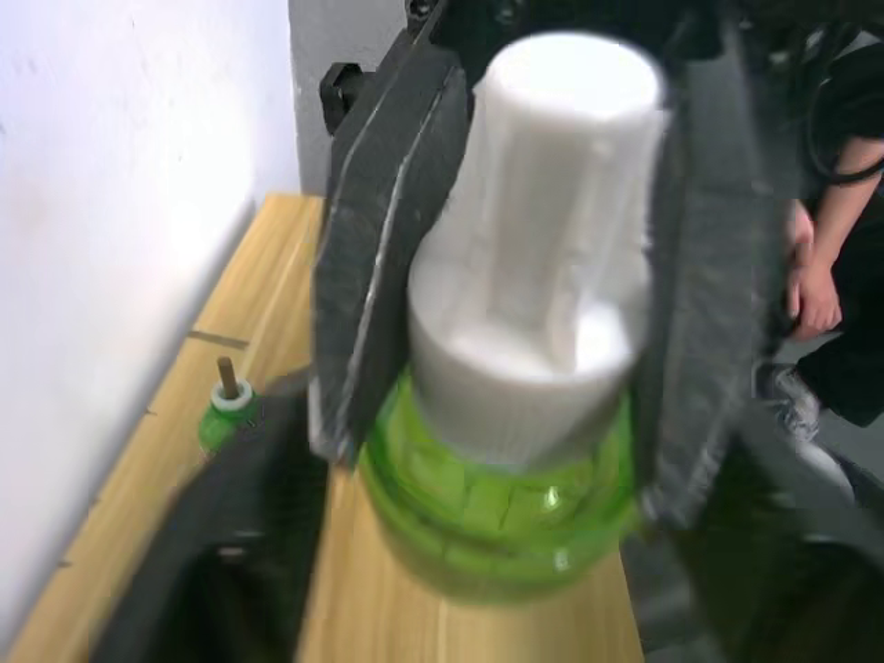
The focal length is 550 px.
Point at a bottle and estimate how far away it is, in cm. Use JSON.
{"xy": [495, 463], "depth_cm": 7.5}
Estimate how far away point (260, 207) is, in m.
0.589
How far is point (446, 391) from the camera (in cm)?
6.7
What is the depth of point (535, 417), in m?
0.066
